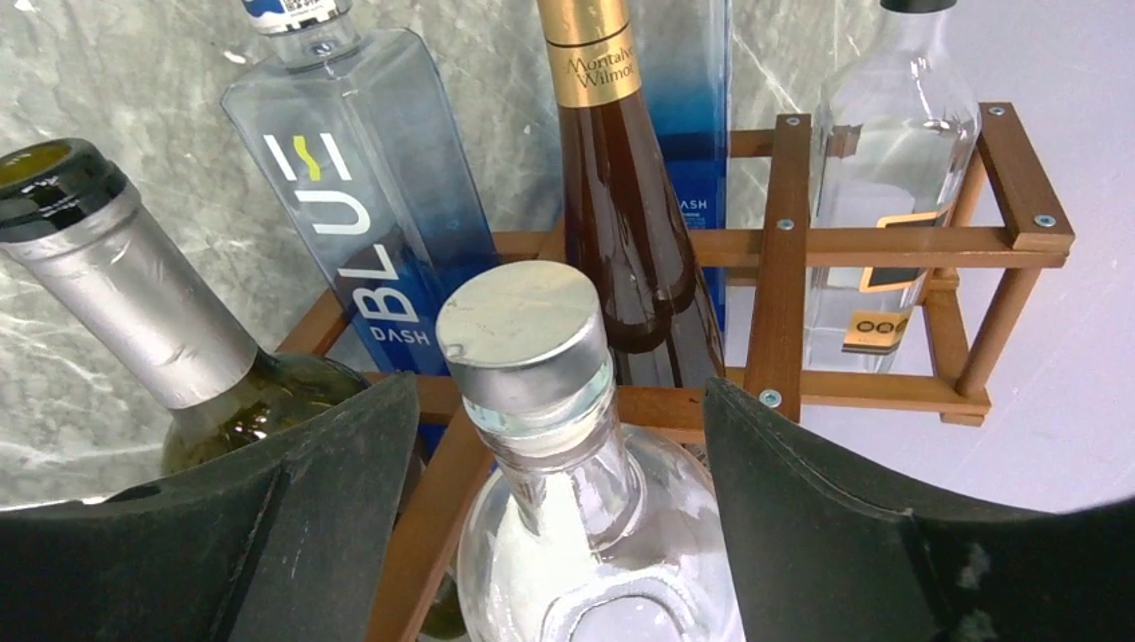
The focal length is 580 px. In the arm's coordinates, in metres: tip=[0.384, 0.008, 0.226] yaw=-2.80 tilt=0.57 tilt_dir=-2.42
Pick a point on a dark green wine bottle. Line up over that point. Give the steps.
Dark green wine bottle: pixel (84, 237)
Going straight down, the gripper lands at: (555, 391)
Gap right in the image: about -0.086 m
Gap up in the image: about 0.043 m
Image right, in the arm's axes = (cos(yaw), sin(yaw)) = (cos(-2.80), sin(-2.80)) = (-0.942, -0.335)
Image up, in the arm's axes = (-sin(yaw), cos(yaw)) = (0.335, -0.942)
Move = gap right * image right + gap up * image up = -0.086 * (-0.942, -0.335) + 0.043 * (0.335, -0.942) = (0.095, -0.012) m
New position = tip + move = (0.384, 0.008) + (0.095, -0.012) = (0.479, -0.004) m
Length of the move = sqrt(0.095^2 + (-0.012)^2) = 0.096 m
Lined up before moving (within 0.02 m)? 0.096 >= 0.02, so no
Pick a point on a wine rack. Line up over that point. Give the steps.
Wine rack: pixel (766, 257)
Going straight down, the gripper lands at: (555, 391)
Gap right in the image: about 0.136 m
Gap up in the image: about -0.033 m (measured parallel to the ground, though from here the point appears above the landing spot)
Image right, in the arm's axes = (cos(yaw), sin(yaw)) = (cos(-2.80), sin(-2.80)) = (-0.942, -0.335)
Image up, in the arm's axes = (-sin(yaw), cos(yaw)) = (0.335, -0.942)
Move = gap right * image right + gap up * image up = 0.136 * (-0.942, -0.335) + (-0.033) * (0.335, -0.942) = (-0.139, -0.014) m
New position = tip + move = (0.384, 0.008) + (-0.139, -0.014) = (0.245, -0.006) m
Length of the move = sqrt((-0.139)^2 + (-0.014)^2) = 0.140 m
Lined up before moving (within 0.02 m)? 0.140 >= 0.02, so no
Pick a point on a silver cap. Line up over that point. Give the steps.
Silver cap: pixel (522, 337)
Going straight down, the gripper lands at: (555, 391)
Gap right in the image: about -0.015 m
Gap up in the image: about 0.037 m
Image right, in the arm's axes = (cos(yaw), sin(yaw)) = (cos(-2.80), sin(-2.80)) = (-0.942, -0.335)
Image up, in the arm's axes = (-sin(yaw), cos(yaw)) = (0.335, -0.942)
Move = gap right * image right + gap up * image up = -0.015 * (-0.942, -0.335) + 0.037 * (0.335, -0.942) = (0.027, -0.030) m
New position = tip + move = (0.384, 0.008) + (0.027, -0.030) = (0.411, -0.022) m
Length of the move = sqrt(0.027^2 + (-0.030)^2) = 0.040 m
Lined up before moving (within 0.02 m)? 0.040 >= 0.02, so no
